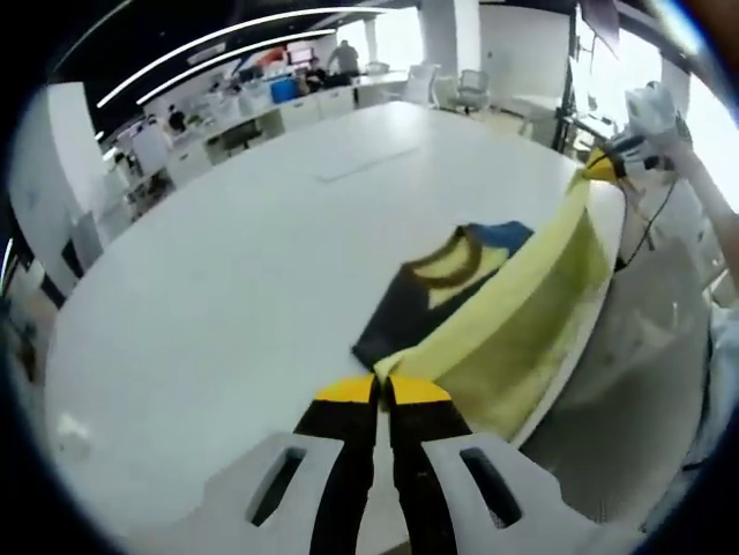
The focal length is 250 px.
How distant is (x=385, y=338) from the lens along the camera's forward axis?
0.877 feet

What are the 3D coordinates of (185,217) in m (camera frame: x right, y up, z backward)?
(-0.563, 0.157, -0.534)

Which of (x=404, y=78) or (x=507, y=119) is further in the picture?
(x=507, y=119)

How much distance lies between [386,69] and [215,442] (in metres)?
5.489

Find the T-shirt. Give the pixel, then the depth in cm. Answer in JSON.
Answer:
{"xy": [485, 303], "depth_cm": 13.7}

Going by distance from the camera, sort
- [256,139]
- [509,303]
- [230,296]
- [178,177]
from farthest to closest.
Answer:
[256,139]
[178,177]
[230,296]
[509,303]

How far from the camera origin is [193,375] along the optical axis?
0.801 feet

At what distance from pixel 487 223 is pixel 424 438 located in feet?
1.273

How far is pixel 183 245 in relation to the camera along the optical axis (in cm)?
44.4

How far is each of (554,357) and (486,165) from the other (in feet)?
1.587

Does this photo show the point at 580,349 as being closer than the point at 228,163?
Yes

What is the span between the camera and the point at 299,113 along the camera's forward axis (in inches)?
74.45

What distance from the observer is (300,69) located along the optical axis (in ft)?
11.338

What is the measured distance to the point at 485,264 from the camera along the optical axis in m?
0.326

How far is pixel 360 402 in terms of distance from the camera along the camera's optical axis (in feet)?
0.283

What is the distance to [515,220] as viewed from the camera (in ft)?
1.269

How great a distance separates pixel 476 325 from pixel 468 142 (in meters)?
0.697

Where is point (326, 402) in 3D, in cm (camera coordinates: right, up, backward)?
(-2.1, -5.2, -8.6)
